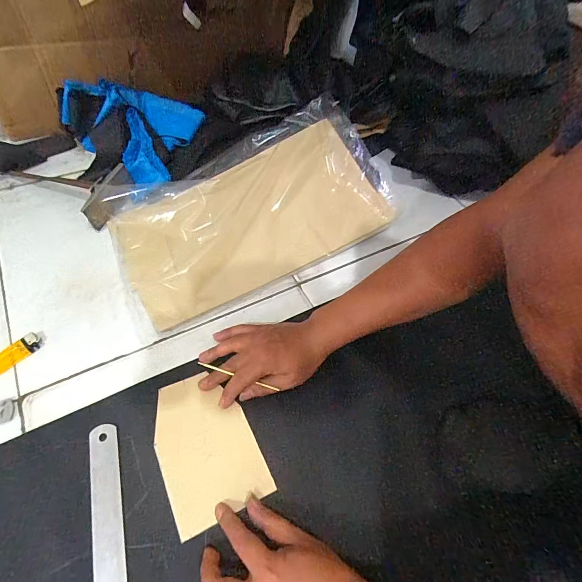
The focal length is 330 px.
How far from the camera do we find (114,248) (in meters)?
0.496

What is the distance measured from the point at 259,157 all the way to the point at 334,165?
132mm

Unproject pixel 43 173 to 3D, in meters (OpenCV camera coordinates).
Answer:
(-0.448, -0.214, 0.560)

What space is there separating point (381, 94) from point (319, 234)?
34.0 cm

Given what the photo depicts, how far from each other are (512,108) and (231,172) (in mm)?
517

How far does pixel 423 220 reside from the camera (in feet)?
2.230

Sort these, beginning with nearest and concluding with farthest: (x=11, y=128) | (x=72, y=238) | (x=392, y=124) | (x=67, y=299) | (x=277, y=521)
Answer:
(x=277, y=521) → (x=67, y=299) → (x=72, y=238) → (x=11, y=128) → (x=392, y=124)

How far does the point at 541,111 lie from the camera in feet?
2.113

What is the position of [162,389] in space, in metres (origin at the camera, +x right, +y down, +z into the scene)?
(-0.162, 0.123, 0.402)

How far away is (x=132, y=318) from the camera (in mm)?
450

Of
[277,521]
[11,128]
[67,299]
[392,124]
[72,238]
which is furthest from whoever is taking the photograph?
[392,124]

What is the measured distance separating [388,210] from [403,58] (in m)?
0.306

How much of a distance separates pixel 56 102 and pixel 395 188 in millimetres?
657

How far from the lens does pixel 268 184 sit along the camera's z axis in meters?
0.581

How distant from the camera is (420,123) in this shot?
2.392 feet

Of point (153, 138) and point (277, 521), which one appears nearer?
point (277, 521)

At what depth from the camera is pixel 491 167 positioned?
0.680 metres

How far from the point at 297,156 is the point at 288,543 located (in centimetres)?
54.8

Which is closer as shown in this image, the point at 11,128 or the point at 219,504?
the point at 219,504

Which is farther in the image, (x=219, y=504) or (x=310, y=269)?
(x=310, y=269)

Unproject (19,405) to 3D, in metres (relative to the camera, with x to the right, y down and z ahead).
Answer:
(-0.322, 0.136, 0.362)

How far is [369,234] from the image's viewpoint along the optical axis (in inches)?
23.46

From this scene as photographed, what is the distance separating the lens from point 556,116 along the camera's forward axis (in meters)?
0.644
